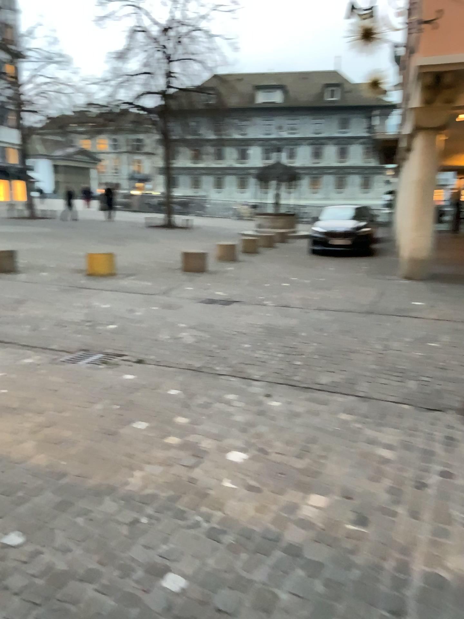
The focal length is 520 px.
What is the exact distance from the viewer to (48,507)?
229 centimetres

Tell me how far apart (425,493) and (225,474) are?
38.3 inches

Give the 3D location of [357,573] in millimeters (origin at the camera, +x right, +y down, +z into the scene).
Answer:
(471, 1006, 1924)

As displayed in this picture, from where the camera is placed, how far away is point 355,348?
4.84 m

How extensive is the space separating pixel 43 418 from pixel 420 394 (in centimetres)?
263

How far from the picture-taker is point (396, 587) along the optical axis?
185 centimetres

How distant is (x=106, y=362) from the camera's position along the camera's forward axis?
4.43 m

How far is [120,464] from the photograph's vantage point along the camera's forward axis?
2.69m

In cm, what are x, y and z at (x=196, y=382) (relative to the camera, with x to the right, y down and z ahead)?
(-27, 61, 400)

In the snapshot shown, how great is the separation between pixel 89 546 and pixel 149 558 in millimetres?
257

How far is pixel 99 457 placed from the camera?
2756mm

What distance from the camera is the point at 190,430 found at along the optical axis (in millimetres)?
3125

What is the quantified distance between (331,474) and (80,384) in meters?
2.10

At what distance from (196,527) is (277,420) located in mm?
1228

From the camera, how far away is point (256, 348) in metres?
4.88

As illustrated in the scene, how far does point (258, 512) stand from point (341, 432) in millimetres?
1016

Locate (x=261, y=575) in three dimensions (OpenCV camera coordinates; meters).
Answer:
(0.11, 1.00, 1.89)

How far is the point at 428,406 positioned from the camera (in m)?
3.58
